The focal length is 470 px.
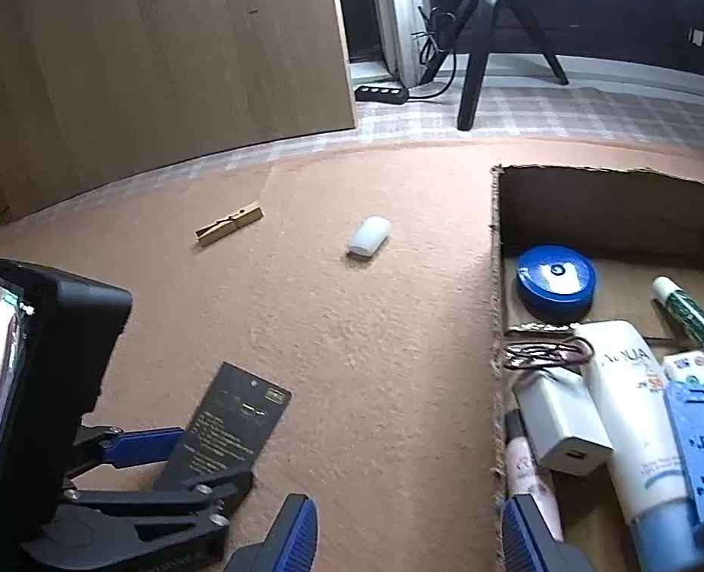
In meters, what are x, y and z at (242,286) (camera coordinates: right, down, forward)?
(-0.082, -0.001, 0.345)

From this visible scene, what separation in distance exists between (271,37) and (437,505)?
456mm

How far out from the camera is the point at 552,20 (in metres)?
0.50

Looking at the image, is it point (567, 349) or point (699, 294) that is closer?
point (567, 349)

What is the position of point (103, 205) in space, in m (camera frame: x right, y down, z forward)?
(-0.306, -0.114, 0.517)

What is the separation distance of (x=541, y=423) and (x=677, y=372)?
0.08 m

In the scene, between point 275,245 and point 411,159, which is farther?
point 411,159

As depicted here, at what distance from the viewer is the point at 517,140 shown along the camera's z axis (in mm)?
413

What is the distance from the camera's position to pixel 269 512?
0.723ft

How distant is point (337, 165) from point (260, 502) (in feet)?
1.02

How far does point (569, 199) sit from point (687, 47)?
1.511 feet

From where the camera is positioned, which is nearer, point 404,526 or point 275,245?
point 404,526

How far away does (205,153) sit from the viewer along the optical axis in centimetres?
52.5

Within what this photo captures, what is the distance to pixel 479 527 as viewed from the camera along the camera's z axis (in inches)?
7.56

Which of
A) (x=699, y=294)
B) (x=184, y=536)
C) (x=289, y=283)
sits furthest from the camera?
(x=289, y=283)

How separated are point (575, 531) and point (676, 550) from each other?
2.12 inches

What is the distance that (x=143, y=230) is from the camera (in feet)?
1.45

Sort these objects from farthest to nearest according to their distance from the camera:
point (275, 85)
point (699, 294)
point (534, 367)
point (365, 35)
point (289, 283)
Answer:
point (365, 35) > point (275, 85) > point (289, 283) > point (699, 294) > point (534, 367)

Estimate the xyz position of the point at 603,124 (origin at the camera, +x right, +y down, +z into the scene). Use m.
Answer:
(0.259, -0.188, 0.431)

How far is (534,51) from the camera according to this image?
52.5 cm

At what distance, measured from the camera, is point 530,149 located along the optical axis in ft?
1.31

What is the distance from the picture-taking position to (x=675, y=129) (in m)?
0.41

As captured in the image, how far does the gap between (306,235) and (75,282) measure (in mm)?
257
